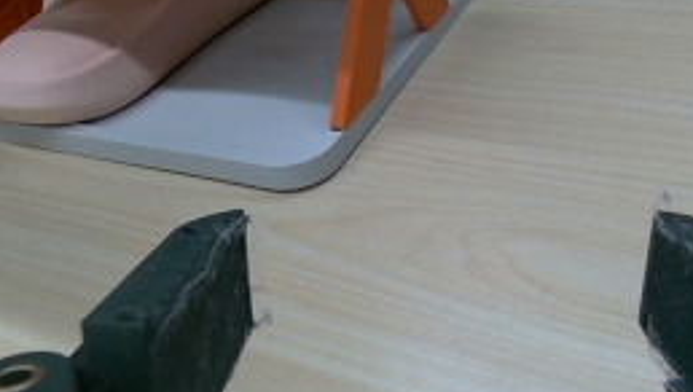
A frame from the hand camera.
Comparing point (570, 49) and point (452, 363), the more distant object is point (570, 49).
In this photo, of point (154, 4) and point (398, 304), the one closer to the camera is point (398, 304).
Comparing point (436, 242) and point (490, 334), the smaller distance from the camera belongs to point (490, 334).
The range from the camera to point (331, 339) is 0.18 meters.
